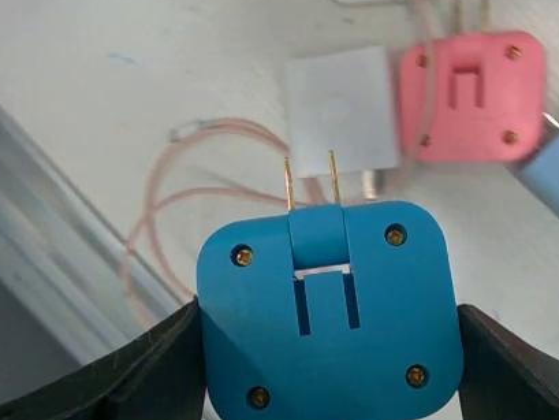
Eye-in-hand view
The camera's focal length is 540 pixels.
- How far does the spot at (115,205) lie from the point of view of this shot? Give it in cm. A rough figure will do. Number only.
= 34
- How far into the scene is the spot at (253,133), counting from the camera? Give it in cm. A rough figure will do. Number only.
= 30
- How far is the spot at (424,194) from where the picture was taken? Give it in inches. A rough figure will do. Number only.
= 11
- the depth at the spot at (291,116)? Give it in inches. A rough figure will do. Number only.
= 10
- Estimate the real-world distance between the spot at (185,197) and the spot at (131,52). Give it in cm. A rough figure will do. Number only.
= 9
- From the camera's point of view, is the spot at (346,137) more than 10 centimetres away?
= Yes
